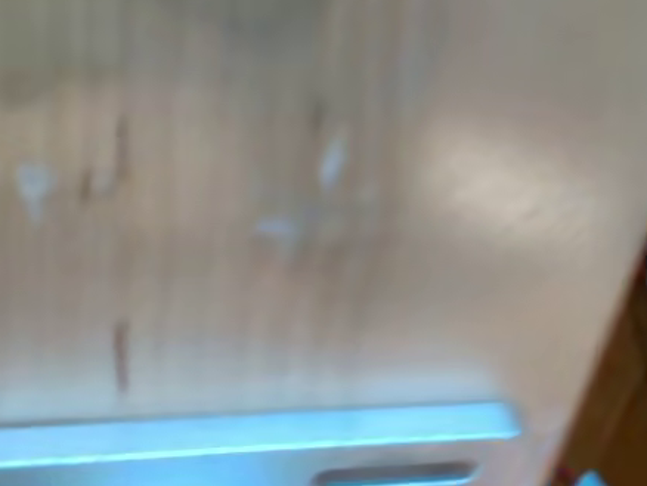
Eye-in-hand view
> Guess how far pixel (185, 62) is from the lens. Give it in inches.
5.0 in
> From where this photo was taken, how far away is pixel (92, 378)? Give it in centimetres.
15.5 cm
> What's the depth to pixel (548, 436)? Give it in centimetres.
18.7 cm
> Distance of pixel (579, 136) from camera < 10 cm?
no
